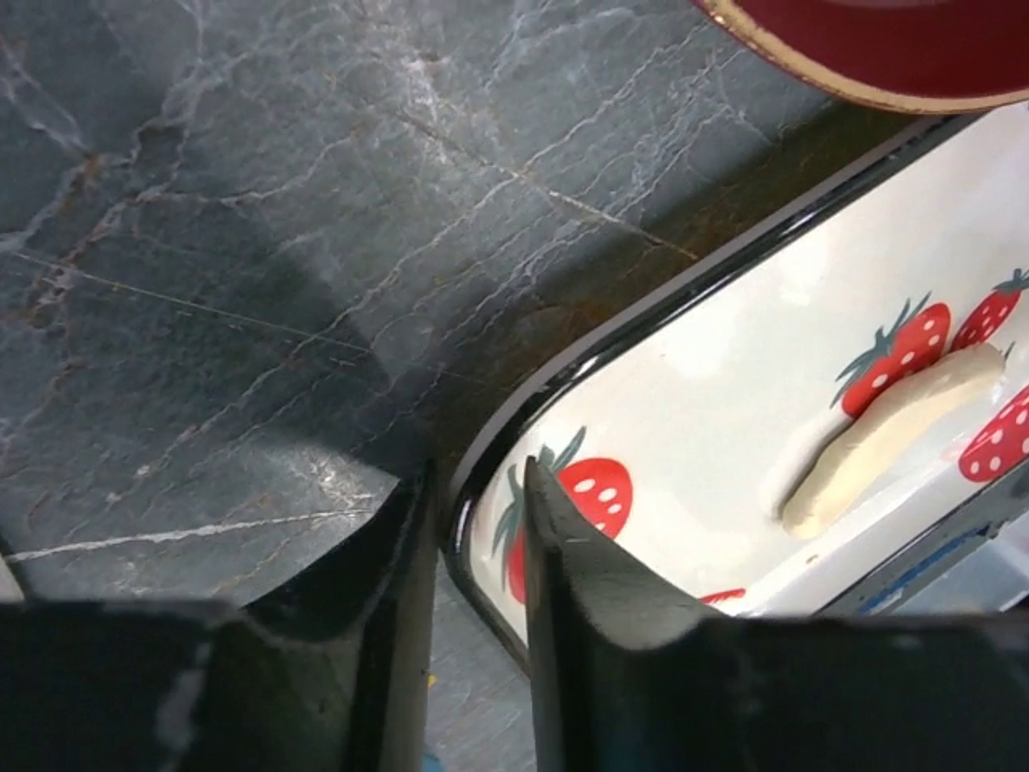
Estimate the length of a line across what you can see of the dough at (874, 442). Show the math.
True size ≈ 9.7 cm
Endpoints: (781, 523), (989, 344)
Size in the image = √((989 − 781)² + (523 − 344)²) = 274 px
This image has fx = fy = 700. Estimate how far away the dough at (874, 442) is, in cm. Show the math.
Distance = focal length × true size / size in the image = 700 × 9.7 / 274 = 24.8 cm
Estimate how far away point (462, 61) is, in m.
0.099
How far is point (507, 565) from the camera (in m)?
0.176
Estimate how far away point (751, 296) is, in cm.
16.3
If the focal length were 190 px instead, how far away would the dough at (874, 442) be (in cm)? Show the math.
Distance = focal length × true size / size in the image = 190 × 9.7 / 274 = 6.7 cm
